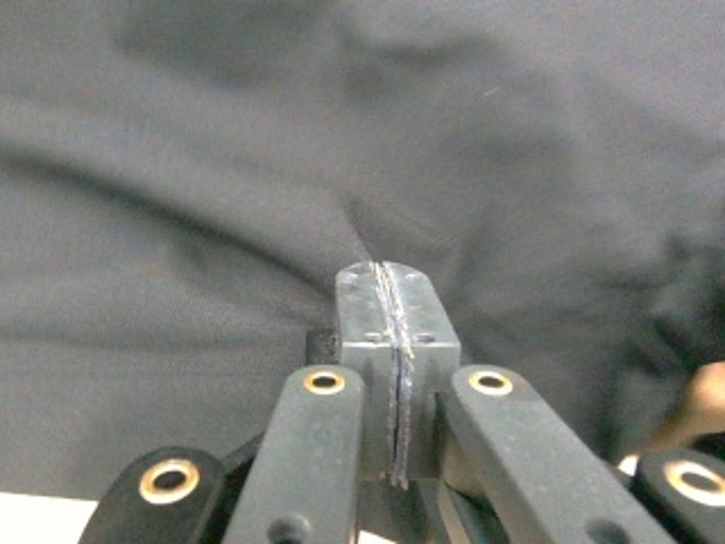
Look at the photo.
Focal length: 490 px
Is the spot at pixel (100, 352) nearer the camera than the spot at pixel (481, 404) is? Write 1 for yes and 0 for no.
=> 0
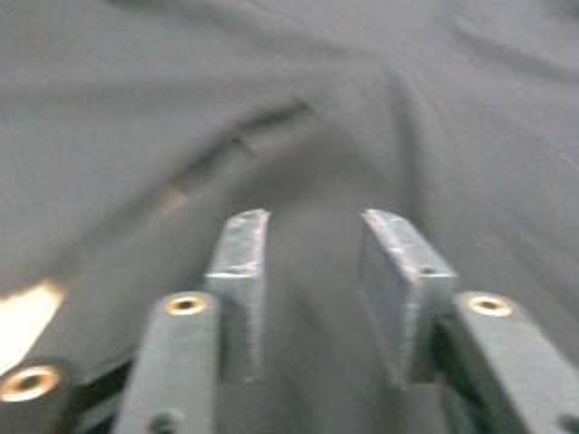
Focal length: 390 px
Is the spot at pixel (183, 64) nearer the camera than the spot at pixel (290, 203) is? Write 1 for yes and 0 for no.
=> 0
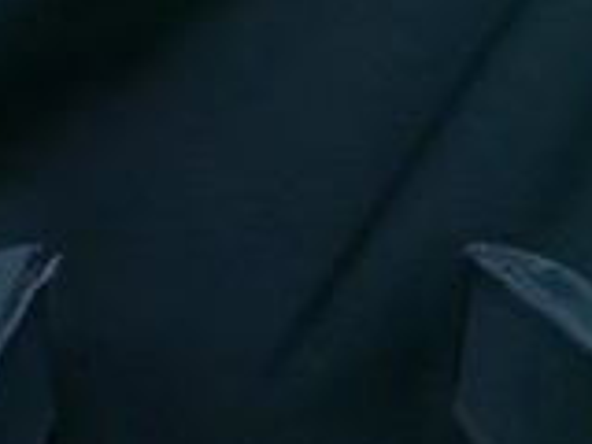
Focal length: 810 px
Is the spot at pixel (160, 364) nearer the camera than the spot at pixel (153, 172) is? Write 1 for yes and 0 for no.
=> 1
